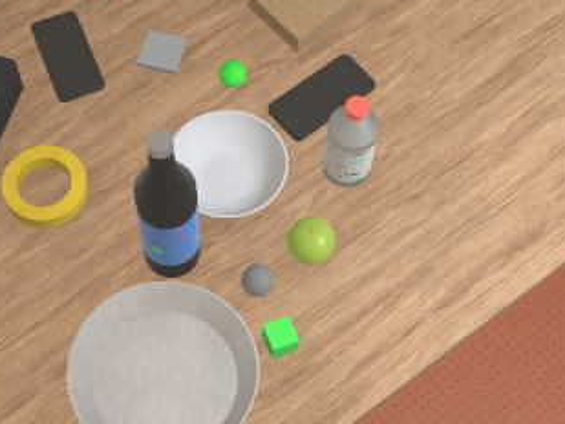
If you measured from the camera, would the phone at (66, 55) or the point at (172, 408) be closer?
The point at (172, 408).
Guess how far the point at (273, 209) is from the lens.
1.55 metres.
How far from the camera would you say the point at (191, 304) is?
1.47 metres.
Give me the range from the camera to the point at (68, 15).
1.67 metres.
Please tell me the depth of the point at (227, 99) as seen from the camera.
1.63 metres.
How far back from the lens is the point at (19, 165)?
1.54 metres.
